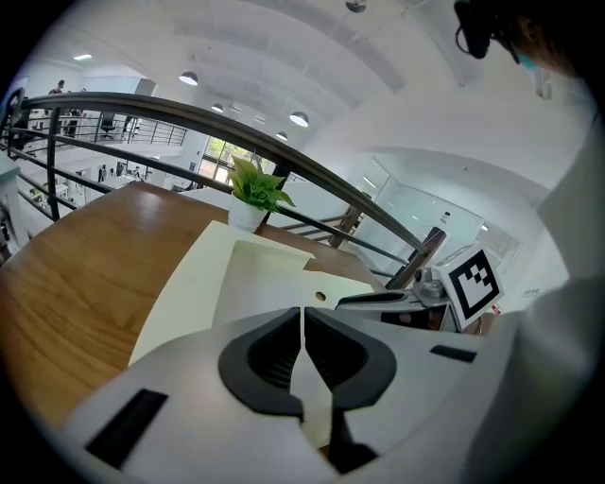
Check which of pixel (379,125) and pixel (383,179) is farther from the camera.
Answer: pixel (383,179)
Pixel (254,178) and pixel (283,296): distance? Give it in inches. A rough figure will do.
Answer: approx. 10 in
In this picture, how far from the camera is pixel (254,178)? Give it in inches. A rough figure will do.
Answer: approx. 12 in
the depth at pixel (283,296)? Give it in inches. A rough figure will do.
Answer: approx. 10 in
